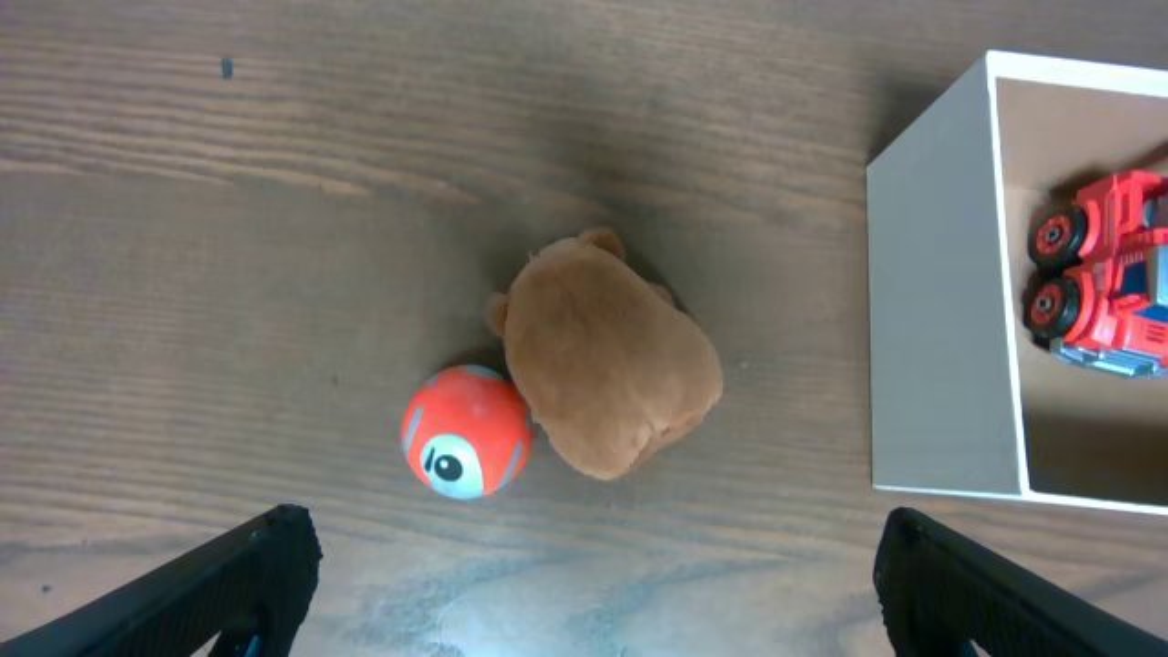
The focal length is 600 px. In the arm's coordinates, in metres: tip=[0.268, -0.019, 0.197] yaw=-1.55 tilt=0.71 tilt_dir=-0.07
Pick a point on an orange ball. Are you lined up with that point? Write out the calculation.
Orange ball: pixel (464, 422)
Where the gripper would land if lowered straight down: (553, 500)
Error right in the picture ≈ -0.039 m
Error up in the picture ≈ 0.032 m
Picture right, in the arm's axes = (cos(yaw), sin(yaw)) = (cos(-1.55), sin(-1.55)) = (0.021, -1.000)
Picture up, in the arm's axes = (-sin(yaw), cos(yaw)) = (1.000, 0.021)
Move = error right × picture right + error up × picture up = -0.039 × (0.021, -1.000) + 0.032 × (1.000, 0.021) = (0.031, 0.040) m
Goal = tip + move = (0.268, -0.019) + (0.031, 0.040) = (0.299, 0.021) m
Length of the move = √(0.031² + 0.040²) = 0.051 m
Lined up (within 0.02 m)? 0.051 ≥ 0.02, so no
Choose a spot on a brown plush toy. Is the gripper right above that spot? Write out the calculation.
Brown plush toy: pixel (614, 365)
Where the gripper would land if lowered straight down: (553, 500)
Error right in the picture ≈ 0.020 m
Error up in the picture ≈ 0.052 m
Picture right, in the arm's axes = (cos(yaw), sin(yaw)) = (cos(-1.55), sin(-1.55)) = (0.021, -1.000)
Picture up, in the arm's axes = (-sin(yaw), cos(yaw)) = (1.000, 0.021)
Move = error right × picture right + error up × picture up = 0.020 × (0.021, -1.000) + 0.052 × (1.000, 0.021) = (0.052, -0.019) m
Goal = tip + move = (0.268, -0.019) + (0.052, -0.019) = (0.320, -0.038) m
Length of the move = √(0.052² + (-0.019)²) = 0.055 m
Lined up (within 0.02 m)? 0.055 ≥ 0.02, so no
